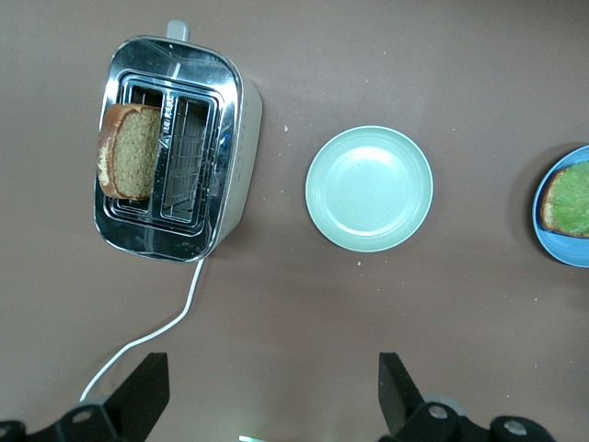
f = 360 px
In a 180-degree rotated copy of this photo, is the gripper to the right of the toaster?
no
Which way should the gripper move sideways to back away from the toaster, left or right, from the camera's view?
right
